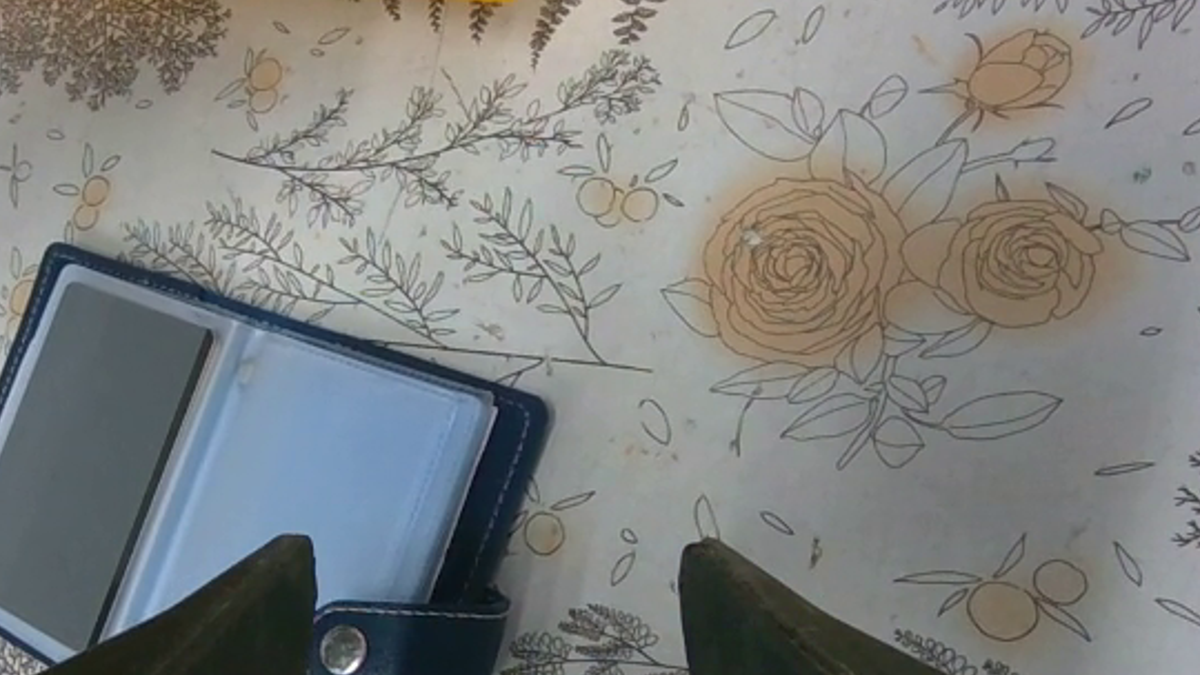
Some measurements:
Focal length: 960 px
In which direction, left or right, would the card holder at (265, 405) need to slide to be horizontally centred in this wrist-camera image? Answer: right
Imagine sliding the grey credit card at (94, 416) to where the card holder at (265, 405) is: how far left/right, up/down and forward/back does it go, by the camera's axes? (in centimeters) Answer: 4.9 to the right / 0.2 up / 1.8 back
